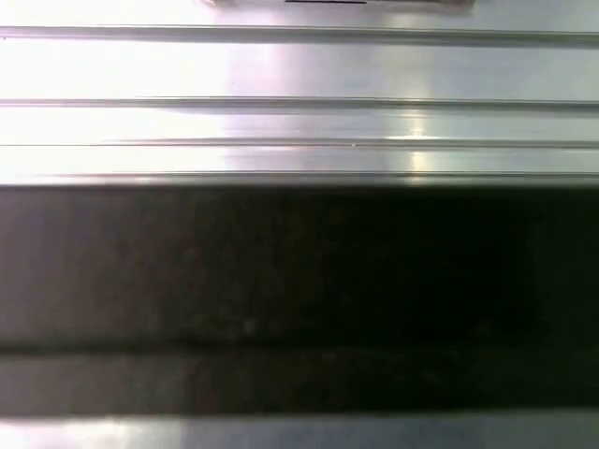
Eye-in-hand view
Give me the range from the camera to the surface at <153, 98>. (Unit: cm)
19.8 cm
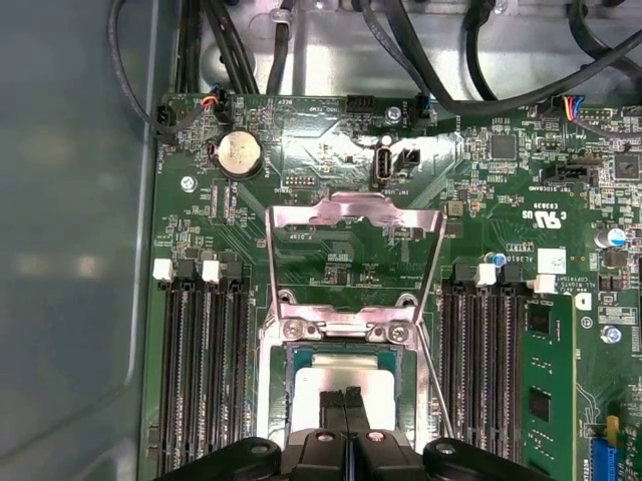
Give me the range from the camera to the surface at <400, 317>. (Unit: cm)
17.6 cm
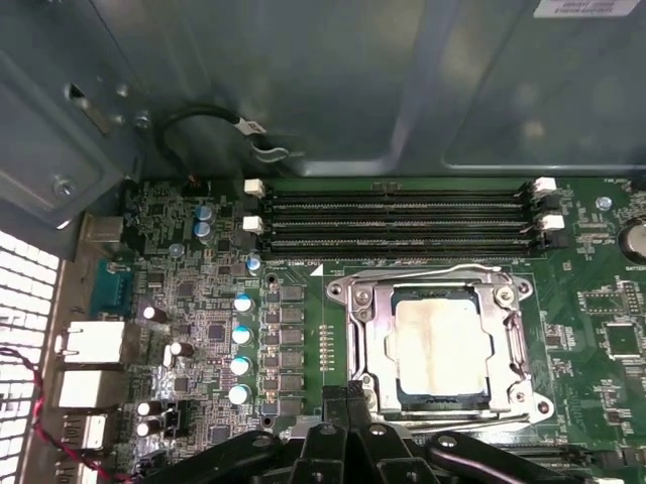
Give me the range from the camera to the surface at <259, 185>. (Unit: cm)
19.9 cm
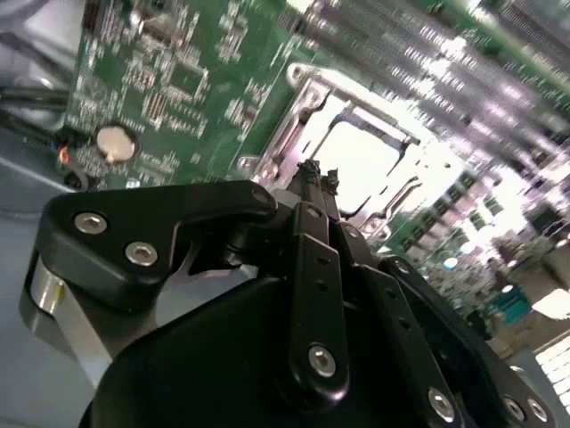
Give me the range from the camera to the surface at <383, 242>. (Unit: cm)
22.0 cm
